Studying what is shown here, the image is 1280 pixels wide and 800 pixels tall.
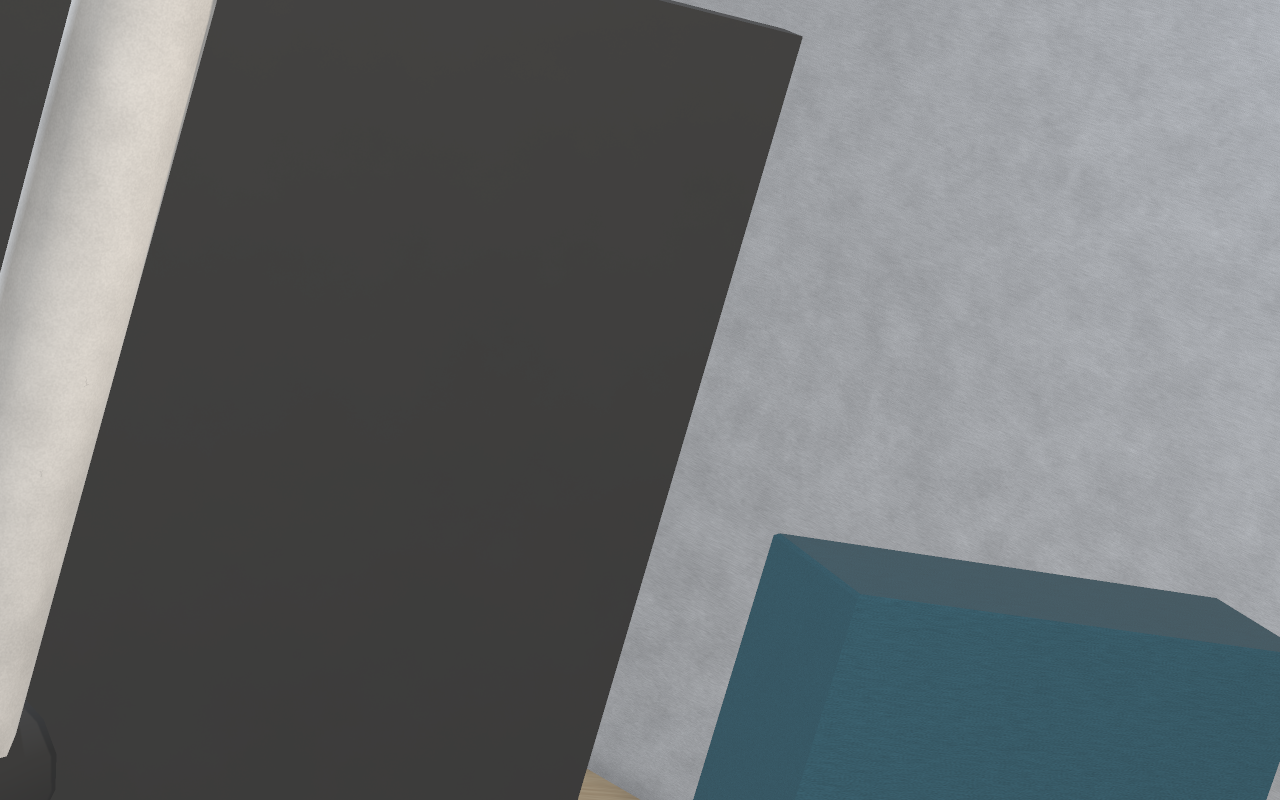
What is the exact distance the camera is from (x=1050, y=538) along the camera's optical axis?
331.6cm

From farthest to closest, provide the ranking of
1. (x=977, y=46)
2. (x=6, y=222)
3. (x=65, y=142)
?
(x=977, y=46)
(x=6, y=222)
(x=65, y=142)

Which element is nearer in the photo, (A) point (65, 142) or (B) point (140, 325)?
(A) point (65, 142)

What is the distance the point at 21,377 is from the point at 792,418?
2.771 m

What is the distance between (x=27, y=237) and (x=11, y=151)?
0.366 metres

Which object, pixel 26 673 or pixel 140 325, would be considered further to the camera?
pixel 140 325

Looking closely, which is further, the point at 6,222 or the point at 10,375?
the point at 6,222

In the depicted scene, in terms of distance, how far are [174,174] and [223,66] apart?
0.052 m

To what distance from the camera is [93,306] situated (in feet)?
2.663

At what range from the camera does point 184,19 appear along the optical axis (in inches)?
31.32

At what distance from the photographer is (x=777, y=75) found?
1305 millimetres

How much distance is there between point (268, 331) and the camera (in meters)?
1.235

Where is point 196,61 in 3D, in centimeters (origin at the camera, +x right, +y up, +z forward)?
(-13.2, 10.1, 80.8)

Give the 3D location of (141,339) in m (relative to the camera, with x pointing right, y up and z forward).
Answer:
(-0.223, 0.027, 1.210)

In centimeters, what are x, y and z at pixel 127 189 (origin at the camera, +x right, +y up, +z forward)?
(-15.2, 6.3, 80.4)

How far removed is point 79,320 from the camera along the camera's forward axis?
2.660 feet

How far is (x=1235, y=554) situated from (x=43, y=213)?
252.7 cm

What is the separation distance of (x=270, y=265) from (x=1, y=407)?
0.415m

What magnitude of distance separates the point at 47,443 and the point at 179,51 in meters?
0.126

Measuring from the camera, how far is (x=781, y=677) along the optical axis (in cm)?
267.8

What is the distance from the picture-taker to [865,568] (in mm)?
2687

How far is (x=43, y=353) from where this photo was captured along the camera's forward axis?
81.1 centimetres

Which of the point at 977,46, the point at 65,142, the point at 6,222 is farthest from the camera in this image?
the point at 977,46
